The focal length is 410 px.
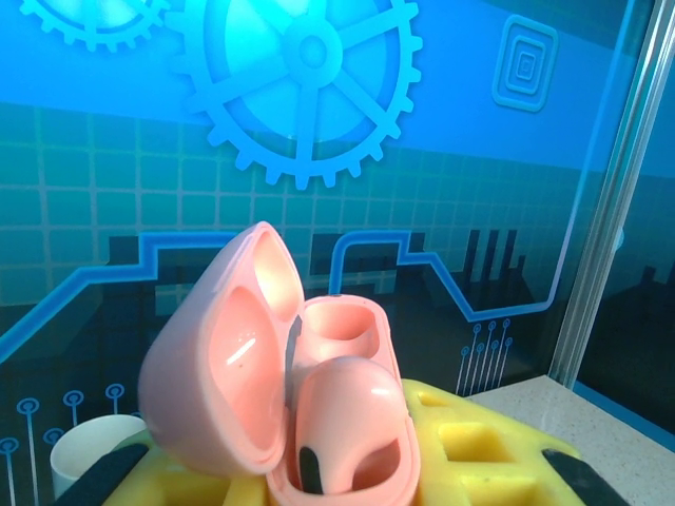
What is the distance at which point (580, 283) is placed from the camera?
0.783 metres

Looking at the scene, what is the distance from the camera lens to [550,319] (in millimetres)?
788

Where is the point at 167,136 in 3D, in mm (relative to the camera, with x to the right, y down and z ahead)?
(-162, -110, 388)

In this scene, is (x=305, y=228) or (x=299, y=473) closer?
(x=299, y=473)

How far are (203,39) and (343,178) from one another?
0.674 ft

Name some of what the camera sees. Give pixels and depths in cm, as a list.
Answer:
- open pink case [227,369]: 6.0 cm

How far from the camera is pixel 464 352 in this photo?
2.267 feet

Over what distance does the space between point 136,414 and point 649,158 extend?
2.846 ft

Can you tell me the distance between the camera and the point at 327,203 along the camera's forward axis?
1.609 feet

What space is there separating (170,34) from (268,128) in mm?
121

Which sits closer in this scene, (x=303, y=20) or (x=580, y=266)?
(x=303, y=20)

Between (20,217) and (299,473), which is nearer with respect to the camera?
(299,473)

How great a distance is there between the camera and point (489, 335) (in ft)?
2.334

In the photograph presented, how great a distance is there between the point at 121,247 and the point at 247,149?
15.7cm

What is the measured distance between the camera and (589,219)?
75.6 cm

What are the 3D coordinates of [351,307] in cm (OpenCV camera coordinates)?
(0.3, 1.3, 9.7)

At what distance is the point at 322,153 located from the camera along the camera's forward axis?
1.541 feet

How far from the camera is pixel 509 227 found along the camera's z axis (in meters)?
0.659
